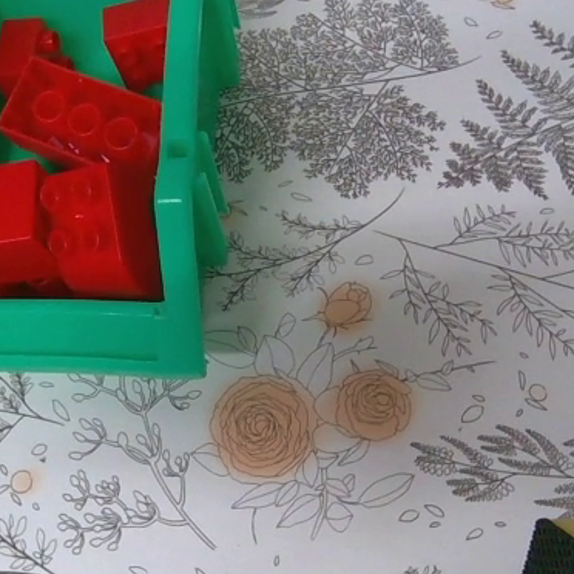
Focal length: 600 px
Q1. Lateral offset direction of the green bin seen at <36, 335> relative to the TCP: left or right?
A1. Left

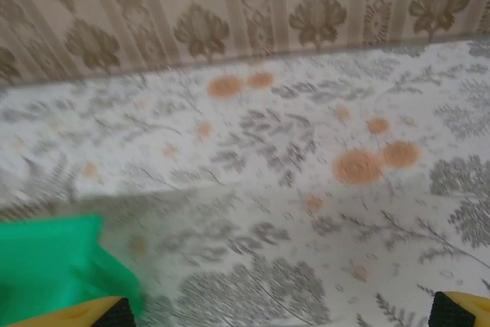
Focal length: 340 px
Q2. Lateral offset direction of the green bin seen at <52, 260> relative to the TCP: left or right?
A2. Left

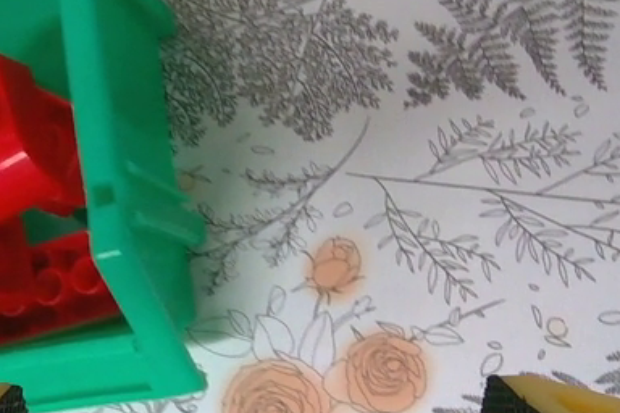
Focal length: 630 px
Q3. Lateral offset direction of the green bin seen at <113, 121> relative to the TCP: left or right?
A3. Left

